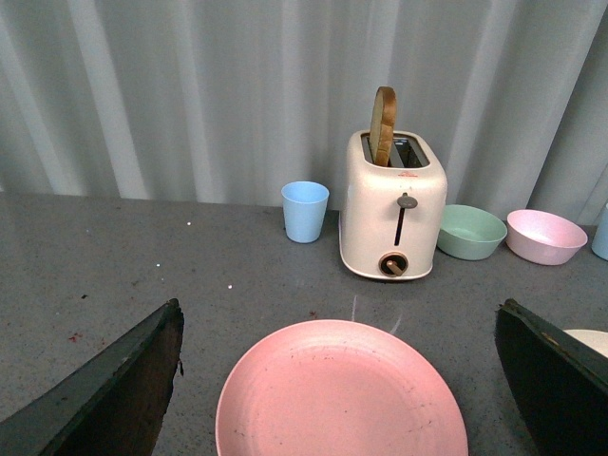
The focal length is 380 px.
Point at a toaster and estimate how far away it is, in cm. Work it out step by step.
Pixel: (391, 213)
Edges: (345, 200), (442, 211)
Size in pixels = sqrt((442 - 345)^2 + (211 - 200)^2) = 98 px
Actual size: about 12.9 cm
Distance = focal length * actual size / size in pixels = 380 * 12.9 / 98 = 50.0 cm
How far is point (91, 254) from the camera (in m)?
0.594
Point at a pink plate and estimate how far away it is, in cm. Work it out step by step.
Pixel: (324, 387)
Edges: (223, 388), (447, 388)
Size in pixels = 447 - 223 = 224 px
Actual size: about 22.2 cm
Distance = focal length * actual size / size in pixels = 380 * 22.2 / 224 = 37.7 cm
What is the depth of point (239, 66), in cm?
63.2
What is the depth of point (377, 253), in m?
0.519
